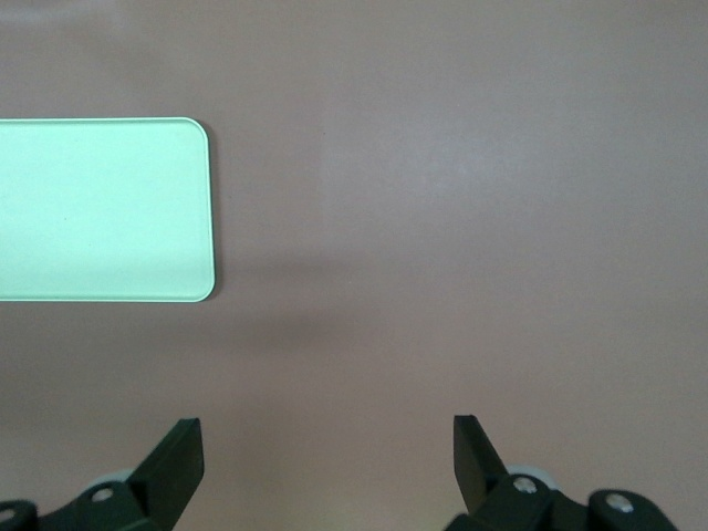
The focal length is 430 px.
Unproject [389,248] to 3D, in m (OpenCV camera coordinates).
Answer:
(0.048, -0.027, 0.620)

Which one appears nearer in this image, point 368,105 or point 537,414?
point 368,105

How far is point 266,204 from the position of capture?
617 millimetres

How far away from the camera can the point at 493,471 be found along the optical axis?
0.114 metres

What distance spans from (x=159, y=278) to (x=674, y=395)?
0.788 m

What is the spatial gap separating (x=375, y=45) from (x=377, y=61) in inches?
0.80

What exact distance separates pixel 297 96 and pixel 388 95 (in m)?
0.127

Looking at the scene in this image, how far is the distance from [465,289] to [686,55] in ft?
1.390

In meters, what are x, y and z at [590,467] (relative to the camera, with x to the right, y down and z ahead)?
(0.362, 0.310, 0.657)

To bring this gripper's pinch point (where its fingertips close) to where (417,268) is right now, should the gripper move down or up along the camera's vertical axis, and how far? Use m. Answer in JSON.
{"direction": "up", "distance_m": 0.058}

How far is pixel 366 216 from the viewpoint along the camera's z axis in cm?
61.4

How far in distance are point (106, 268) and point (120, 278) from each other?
24mm

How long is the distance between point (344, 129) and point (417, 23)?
0.170 meters

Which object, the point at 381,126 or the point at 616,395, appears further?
the point at 616,395

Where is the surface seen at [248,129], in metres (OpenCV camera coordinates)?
(-0.153, -0.194, 0.602)

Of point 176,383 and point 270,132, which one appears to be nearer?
point 270,132

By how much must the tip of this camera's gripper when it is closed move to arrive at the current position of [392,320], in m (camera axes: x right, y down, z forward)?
(0.063, 0.019, 0.472)

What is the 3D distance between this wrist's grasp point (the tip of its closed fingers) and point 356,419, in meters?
0.528

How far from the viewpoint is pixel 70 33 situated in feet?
1.943

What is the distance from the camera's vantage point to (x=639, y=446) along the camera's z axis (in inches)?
25.53

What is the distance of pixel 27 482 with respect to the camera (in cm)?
70.1

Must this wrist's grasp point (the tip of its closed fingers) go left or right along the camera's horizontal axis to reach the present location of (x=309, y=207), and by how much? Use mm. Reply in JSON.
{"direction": "left", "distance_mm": 57}

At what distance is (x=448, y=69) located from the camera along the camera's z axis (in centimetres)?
57.9

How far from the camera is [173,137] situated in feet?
1.987

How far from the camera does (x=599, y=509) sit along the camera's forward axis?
9.4 centimetres
